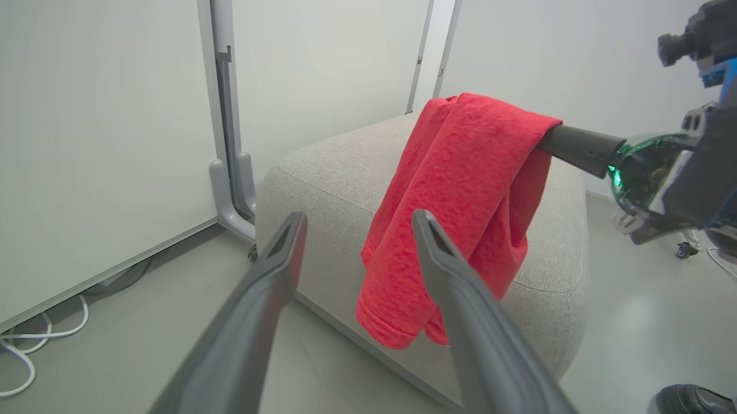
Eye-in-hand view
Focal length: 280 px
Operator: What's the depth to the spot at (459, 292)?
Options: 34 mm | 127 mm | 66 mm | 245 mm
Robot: 66 mm
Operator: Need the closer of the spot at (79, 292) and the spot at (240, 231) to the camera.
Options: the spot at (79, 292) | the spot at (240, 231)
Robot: the spot at (79, 292)
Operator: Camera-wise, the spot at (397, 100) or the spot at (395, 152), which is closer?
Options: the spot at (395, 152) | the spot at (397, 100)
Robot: the spot at (395, 152)
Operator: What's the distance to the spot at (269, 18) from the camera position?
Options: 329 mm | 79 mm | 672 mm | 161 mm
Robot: 672 mm
